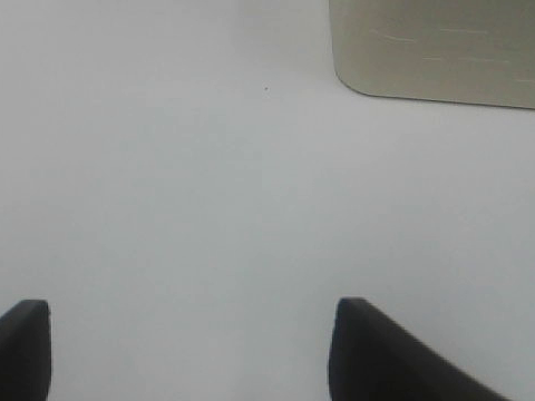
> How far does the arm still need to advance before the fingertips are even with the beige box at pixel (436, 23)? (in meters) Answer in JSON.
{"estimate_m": 0.307}
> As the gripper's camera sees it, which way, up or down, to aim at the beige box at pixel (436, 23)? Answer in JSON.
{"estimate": "up"}
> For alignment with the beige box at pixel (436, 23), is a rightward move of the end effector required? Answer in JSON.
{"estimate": true}
